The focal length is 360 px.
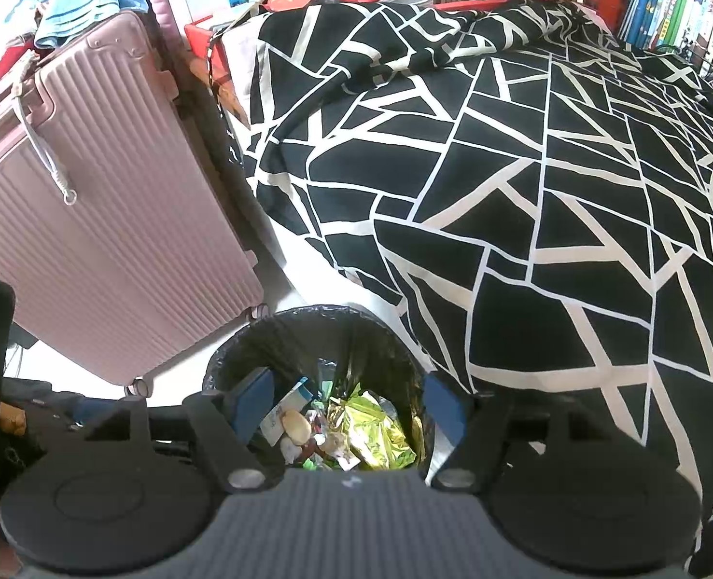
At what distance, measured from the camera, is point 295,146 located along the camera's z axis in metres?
0.240

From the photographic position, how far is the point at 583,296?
0.159 metres

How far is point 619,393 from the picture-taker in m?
0.132

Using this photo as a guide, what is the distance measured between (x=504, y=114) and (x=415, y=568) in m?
0.294

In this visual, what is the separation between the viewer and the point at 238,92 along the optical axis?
0.253m

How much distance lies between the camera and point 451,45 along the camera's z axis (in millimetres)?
279

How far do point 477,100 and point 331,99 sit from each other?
11.9cm

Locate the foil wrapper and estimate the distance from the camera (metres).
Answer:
(376, 430), 0.494 metres

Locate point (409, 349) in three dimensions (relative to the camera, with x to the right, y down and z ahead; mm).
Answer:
(64, 72, 429)

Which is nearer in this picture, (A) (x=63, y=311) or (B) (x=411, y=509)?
(B) (x=411, y=509)

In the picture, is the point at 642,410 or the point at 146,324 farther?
the point at 146,324

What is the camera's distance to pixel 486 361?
172 mm

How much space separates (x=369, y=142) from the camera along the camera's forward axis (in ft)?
0.764

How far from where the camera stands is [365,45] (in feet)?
0.811

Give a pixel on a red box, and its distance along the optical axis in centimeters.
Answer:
[202,34], 33.2 centimeters

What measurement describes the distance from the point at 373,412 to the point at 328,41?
0.462 meters

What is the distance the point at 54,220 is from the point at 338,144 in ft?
1.607

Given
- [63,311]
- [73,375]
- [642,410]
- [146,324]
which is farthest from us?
[73,375]

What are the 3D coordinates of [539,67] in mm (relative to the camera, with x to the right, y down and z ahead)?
(195, -236, 294)
